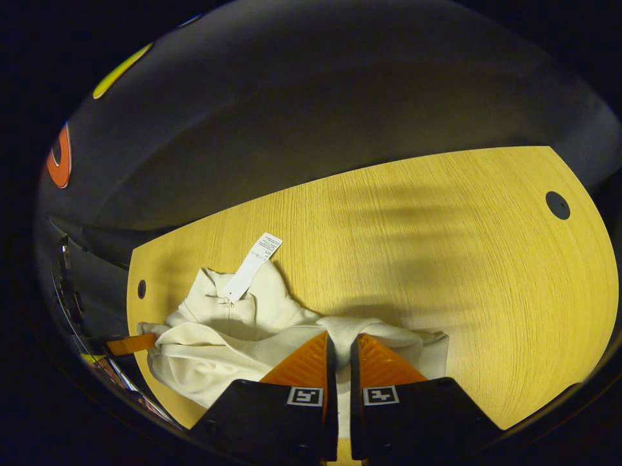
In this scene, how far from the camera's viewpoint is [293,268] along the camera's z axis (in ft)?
0.864

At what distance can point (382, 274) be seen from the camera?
0.217 meters

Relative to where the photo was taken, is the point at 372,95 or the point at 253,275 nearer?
the point at 372,95

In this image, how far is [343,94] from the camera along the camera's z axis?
0.173m

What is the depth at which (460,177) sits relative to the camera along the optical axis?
0.241m

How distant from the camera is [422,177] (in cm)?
26.4

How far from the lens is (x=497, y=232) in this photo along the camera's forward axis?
0.181m

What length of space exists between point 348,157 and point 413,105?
0.411 feet

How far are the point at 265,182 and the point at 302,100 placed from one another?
0.539ft

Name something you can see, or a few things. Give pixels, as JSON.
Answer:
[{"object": "garment", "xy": [230, 336]}]

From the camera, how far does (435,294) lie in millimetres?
182

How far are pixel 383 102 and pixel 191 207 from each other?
359mm

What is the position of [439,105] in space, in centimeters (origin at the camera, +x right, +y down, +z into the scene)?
(14.6, -18.1, 16.9)

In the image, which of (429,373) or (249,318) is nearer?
(429,373)

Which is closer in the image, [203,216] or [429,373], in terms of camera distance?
[429,373]

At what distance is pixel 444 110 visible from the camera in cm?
17.6

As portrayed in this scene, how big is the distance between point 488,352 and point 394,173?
0.304 metres

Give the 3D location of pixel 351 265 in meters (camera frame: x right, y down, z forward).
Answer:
(0.047, 0.043, 0.237)
